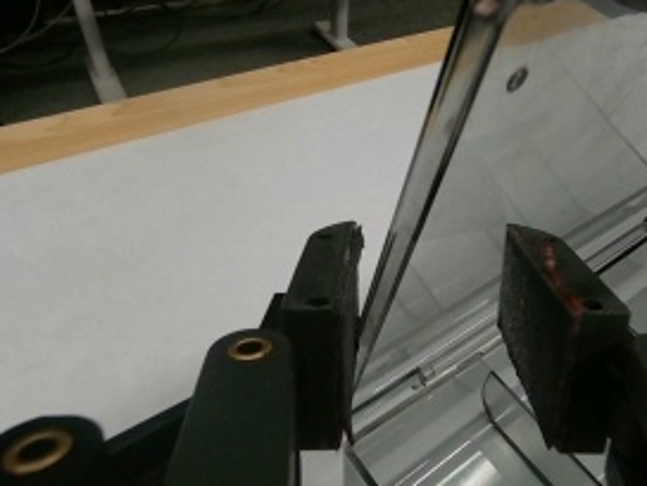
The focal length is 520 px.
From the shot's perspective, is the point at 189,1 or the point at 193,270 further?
the point at 189,1

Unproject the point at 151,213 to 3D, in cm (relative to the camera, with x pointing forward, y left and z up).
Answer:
(26.6, 8.4, 1.5)

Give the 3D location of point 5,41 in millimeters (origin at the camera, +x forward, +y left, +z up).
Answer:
(1687, 966, 618)

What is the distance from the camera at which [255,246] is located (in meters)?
0.251

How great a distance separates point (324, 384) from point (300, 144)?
0.242 metres

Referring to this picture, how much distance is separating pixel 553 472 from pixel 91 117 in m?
0.336

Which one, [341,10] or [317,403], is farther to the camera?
[341,10]

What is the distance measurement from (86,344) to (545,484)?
0.596 feet

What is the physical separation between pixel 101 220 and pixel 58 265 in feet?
0.100

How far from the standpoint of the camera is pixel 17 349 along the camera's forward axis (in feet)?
0.703

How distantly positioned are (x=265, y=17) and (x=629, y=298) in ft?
6.315

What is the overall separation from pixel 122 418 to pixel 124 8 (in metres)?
2.009

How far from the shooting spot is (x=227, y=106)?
367 mm

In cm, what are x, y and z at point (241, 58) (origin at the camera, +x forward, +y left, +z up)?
(170.9, 26.1, 59.9)

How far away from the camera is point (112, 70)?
1556 millimetres

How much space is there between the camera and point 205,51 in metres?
1.740

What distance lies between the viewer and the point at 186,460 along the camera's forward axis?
0.055m

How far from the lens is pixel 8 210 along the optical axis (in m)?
0.266

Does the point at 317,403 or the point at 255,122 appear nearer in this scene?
the point at 317,403

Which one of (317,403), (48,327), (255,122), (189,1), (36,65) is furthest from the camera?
(189,1)

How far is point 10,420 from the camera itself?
19.5 centimetres

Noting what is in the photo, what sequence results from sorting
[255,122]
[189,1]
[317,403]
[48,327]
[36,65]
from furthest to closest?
[189,1] > [36,65] > [255,122] > [48,327] > [317,403]

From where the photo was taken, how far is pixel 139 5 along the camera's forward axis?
1907 mm
